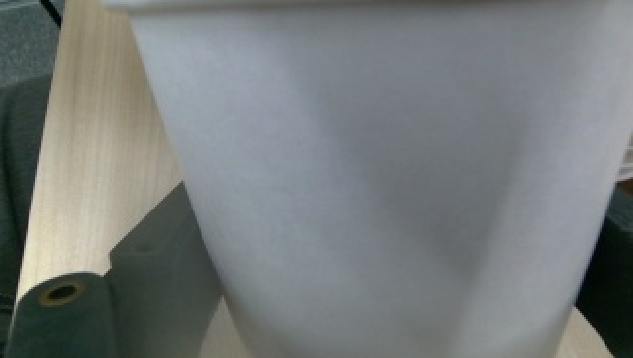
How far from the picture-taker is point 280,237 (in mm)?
61

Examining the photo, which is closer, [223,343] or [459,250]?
[459,250]

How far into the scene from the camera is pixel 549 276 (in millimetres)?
63

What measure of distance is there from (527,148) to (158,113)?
21.3 cm

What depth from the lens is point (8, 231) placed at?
285mm

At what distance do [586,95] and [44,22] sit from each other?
1412 mm

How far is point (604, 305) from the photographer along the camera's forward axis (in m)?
0.072

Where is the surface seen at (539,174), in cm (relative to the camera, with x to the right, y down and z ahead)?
(2.8, -0.1, 5.2)

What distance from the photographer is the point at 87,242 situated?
7.96 inches

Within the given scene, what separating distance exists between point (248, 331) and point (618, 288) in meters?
0.065

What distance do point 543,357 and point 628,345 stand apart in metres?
0.014

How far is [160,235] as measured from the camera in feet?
0.233

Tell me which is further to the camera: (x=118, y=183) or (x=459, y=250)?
(x=118, y=183)

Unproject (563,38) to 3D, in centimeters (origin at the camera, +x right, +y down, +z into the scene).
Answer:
(2.6, -1.5, 4.3)

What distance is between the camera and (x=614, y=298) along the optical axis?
0.070m

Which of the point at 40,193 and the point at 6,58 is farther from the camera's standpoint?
the point at 6,58

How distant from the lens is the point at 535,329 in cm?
6.9

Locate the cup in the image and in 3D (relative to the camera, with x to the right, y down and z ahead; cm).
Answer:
(396, 156), at (1.0, -0.3, 5.0)
